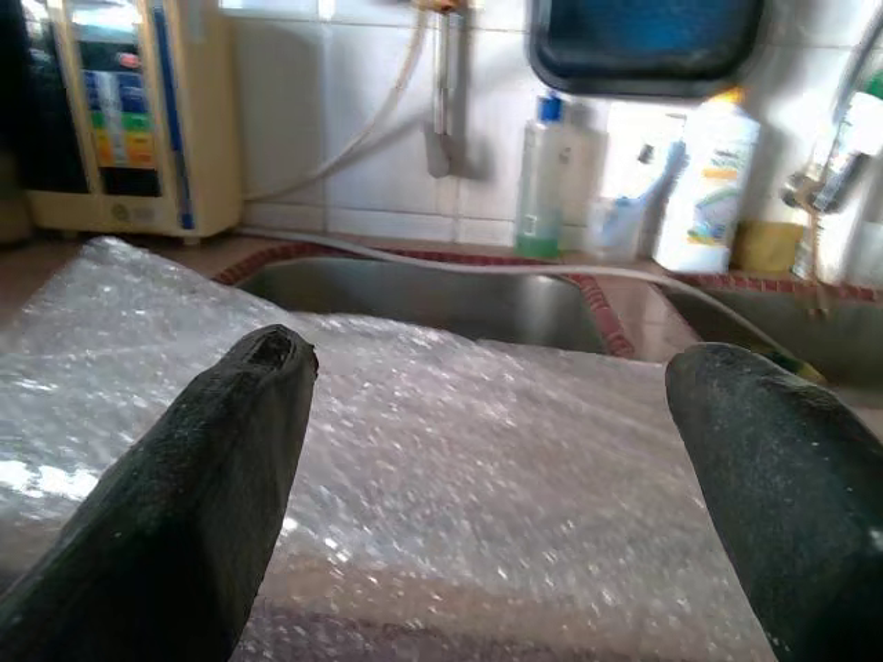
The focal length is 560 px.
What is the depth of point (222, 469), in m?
0.064
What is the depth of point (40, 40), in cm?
58.8
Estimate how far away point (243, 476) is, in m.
0.070
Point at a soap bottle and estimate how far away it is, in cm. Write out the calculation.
Location: (544, 164)
Opposite edges: (536, 256), (552, 94)
Size in the image = √((552 − 536)² + (256 − 94)²) = 163 px
Physical size ≈ 19.9 cm
Depth = focal length × physical size / size in the image = 560 × 19.9 / 163 = 68.4 cm
